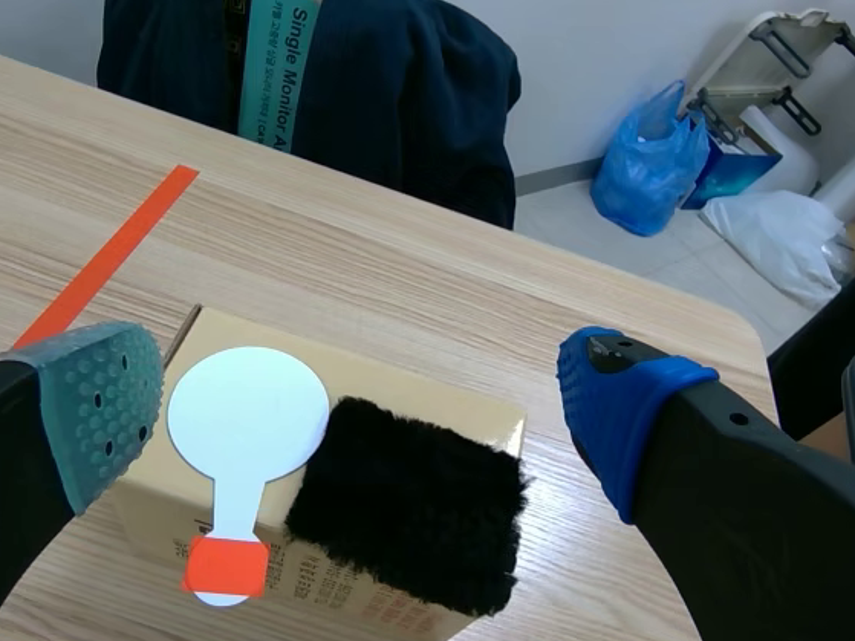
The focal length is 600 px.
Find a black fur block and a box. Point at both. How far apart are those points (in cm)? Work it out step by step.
Black fur block: at (410, 504), depth ≈ 25.1 cm
Box: at (162, 497), depth ≈ 24.6 cm
Gap in the image plane ≈ 10.3 cm
Depth gap = 25.1 - 24.6 = 0.5 cm
Total distance = sqrt(gap in the image plane^2 + depth gap^2) = sqrt(10.3^2 + 0.5^2) = 10.3 cm
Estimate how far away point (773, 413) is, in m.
0.506
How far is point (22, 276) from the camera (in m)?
0.408
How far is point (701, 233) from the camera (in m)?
1.982
